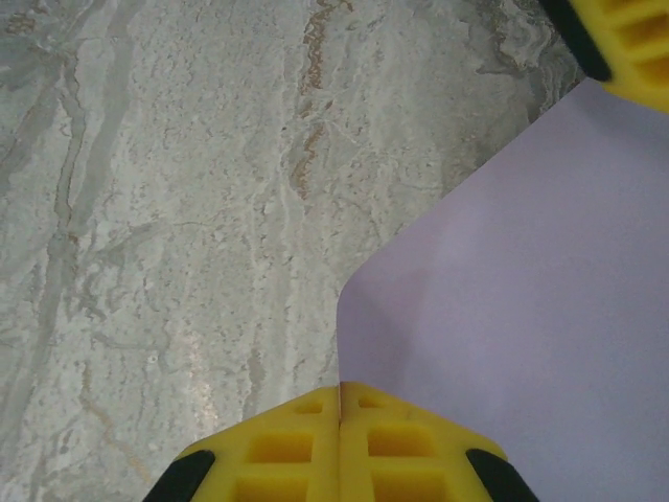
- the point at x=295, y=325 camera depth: 13.5 cm.
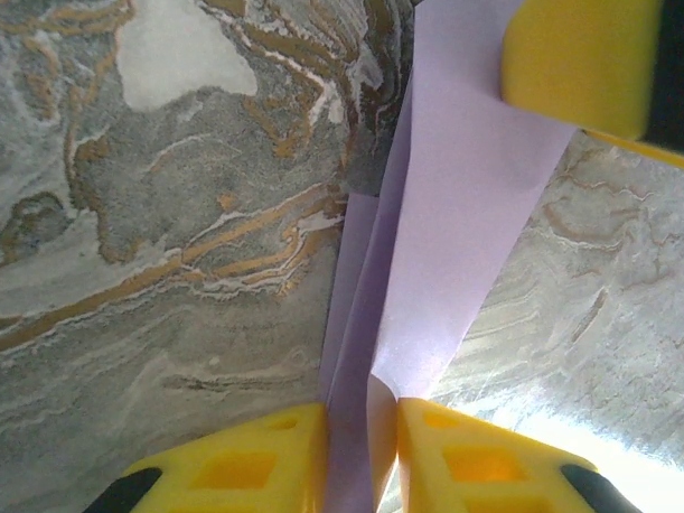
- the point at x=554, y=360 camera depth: 14.2 cm.
